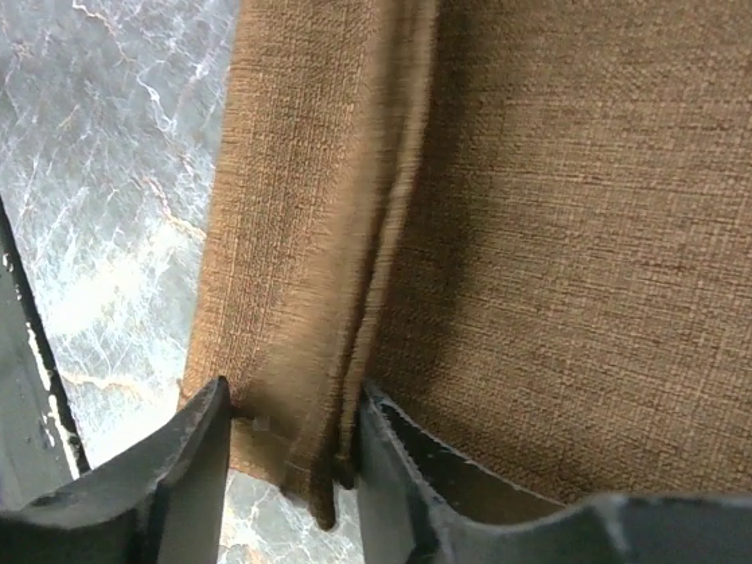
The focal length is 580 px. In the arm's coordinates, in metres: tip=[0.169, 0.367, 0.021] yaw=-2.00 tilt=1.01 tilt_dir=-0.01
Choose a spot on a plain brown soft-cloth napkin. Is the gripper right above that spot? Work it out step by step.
Plain brown soft-cloth napkin: at (540, 218)
Spot straight below the gripper: (290, 390)
Offset right in the picture ≈ 0.059 m
Offset up in the picture ≈ 0.039 m
Picture right, in the arm's axes = (cos(yaw), sin(yaw)) = (cos(-2.00), sin(-2.00)) = (-0.416, -0.909)
Picture up, in the arm's axes = (-sin(yaw), cos(yaw)) = (0.909, -0.416)
Move = offset right × picture right + offset up × picture up = 0.059 × (-0.416, -0.909) + 0.039 × (0.909, -0.416) = (0.011, -0.070) m
Goal = tip + move = (0.169, 0.367) + (0.011, -0.070) = (0.180, 0.297) m
Distance to move = √(0.011² + (-0.070)²) = 0.071 m
Lined up (within 0.02 m)? 0.071 ≥ 0.02, so no
